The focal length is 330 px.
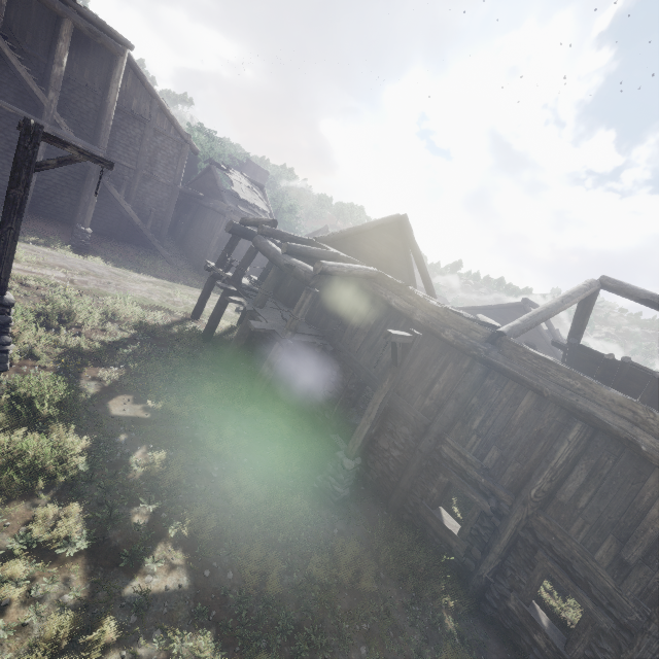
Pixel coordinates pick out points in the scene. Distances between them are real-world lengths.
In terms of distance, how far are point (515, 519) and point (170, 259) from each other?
77.9 feet

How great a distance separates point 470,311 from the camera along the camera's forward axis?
25.7m

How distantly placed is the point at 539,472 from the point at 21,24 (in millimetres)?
27603

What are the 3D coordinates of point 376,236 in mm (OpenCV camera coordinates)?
(2433, -4839, 17109)

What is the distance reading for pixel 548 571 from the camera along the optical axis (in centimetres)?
662

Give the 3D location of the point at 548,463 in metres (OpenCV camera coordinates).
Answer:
(4.63, 2.84, 6.97)

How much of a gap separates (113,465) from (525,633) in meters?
9.03

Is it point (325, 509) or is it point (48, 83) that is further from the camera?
point (48, 83)

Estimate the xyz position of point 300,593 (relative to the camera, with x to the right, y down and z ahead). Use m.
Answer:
(-0.52, 4.66, 5.81)

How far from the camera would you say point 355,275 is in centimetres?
1095

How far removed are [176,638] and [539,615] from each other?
697cm

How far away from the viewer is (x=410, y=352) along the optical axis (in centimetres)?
771

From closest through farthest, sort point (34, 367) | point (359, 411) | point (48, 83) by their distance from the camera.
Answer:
point (34, 367) → point (359, 411) → point (48, 83)

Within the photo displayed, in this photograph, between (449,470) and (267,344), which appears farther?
(267,344)

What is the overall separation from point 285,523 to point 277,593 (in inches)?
51.3

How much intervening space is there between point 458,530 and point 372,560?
7.87ft

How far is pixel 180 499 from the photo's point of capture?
6.59 m

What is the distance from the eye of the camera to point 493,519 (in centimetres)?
745

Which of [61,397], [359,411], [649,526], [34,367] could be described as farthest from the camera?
[359,411]

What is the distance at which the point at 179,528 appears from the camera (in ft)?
19.5

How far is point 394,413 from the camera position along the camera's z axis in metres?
9.80

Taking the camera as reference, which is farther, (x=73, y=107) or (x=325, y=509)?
(x=73, y=107)

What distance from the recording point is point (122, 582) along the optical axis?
16.0 ft
